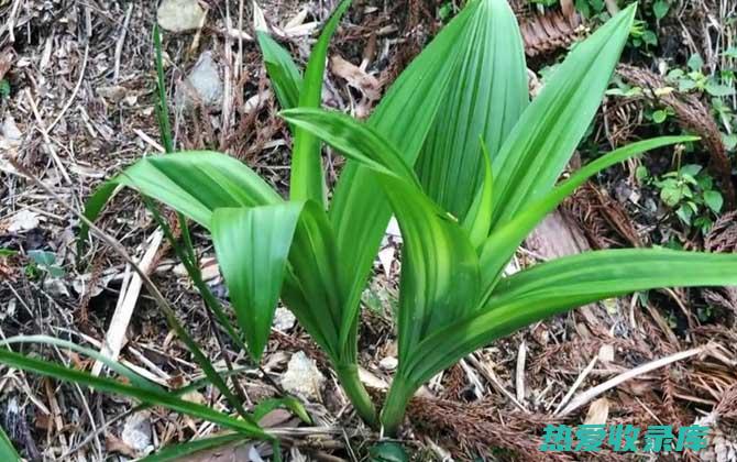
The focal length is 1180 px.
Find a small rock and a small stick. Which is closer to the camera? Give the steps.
Small rock: pixel (201, 85), depth ≈ 104.9 cm
Small stick: pixel (628, 376), depth ≈ 91.8 cm
Compare the depths: 91.8 < 104.9
Closer: small stick
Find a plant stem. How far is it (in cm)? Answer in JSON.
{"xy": [356, 393], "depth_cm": 79.4}
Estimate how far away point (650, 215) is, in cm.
104.8
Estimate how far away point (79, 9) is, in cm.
108.8
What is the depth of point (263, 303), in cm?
61.3
